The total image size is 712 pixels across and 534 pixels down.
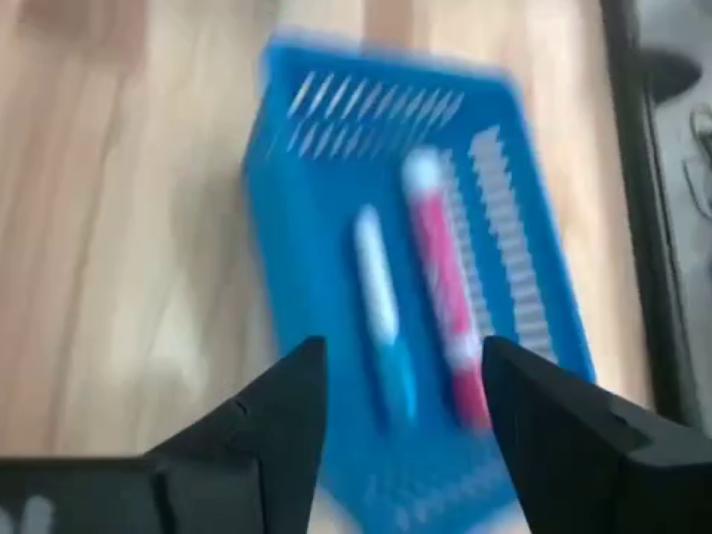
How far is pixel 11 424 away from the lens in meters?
0.132

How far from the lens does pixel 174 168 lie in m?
0.173

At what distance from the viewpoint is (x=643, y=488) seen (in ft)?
0.180

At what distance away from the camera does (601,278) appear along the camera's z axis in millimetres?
303

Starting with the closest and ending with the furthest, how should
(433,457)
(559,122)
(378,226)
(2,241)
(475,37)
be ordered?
1. (2,241)
2. (433,457)
3. (378,226)
4. (475,37)
5. (559,122)

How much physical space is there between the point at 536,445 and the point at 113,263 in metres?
0.135

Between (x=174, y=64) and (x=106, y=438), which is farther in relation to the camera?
(x=174, y=64)

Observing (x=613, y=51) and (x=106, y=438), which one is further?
(x=613, y=51)

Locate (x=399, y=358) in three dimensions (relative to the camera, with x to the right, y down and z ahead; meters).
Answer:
(0.017, 0.036, 0.191)

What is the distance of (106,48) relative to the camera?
0.556 feet

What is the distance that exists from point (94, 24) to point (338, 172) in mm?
104

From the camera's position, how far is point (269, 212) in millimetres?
165

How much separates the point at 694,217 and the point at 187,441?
2837 millimetres

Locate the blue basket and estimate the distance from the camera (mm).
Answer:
(404, 260), 215 mm

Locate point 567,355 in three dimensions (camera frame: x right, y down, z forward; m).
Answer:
(0.082, 0.034, 0.186)

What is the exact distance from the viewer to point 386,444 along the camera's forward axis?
0.620ft

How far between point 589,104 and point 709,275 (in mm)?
2483

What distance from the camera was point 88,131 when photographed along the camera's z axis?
0.160 metres
